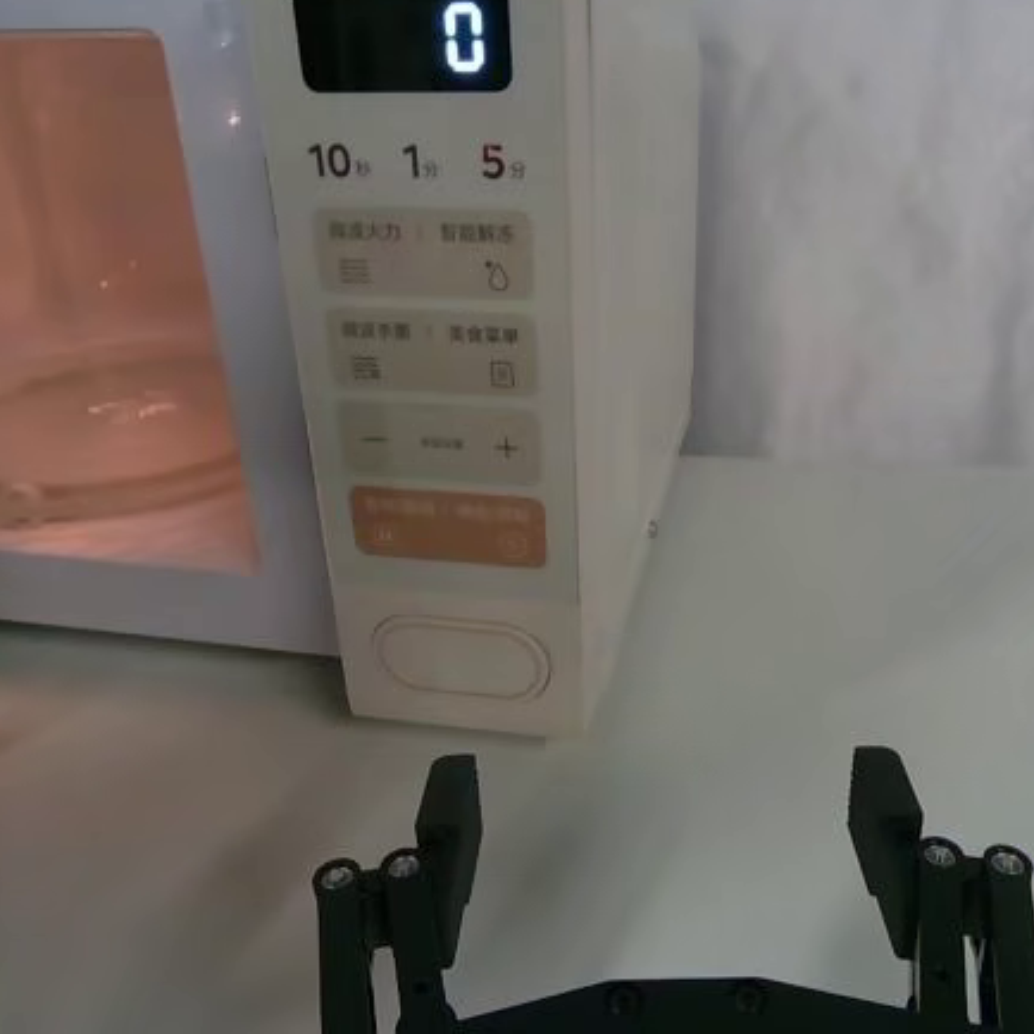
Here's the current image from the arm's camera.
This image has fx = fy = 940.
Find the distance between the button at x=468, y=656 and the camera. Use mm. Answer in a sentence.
Looking through the camera, the button at x=468, y=656 is about 293 mm away.

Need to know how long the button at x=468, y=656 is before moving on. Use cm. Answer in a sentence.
Lengthwise, the button at x=468, y=656 comes in at around 5.6 cm.

